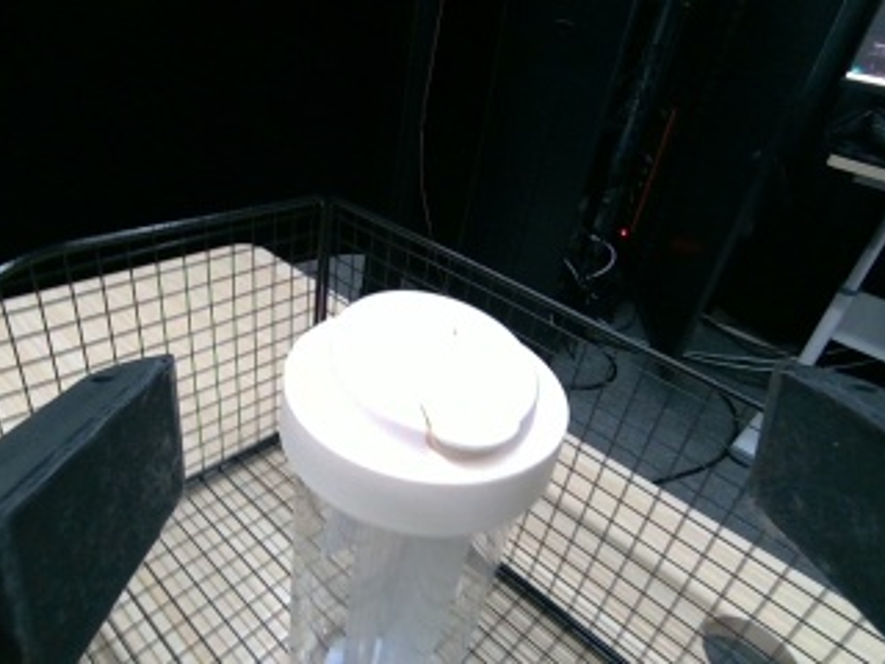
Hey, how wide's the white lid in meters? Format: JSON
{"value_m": 0.078}
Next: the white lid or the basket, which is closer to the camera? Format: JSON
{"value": "white lid"}
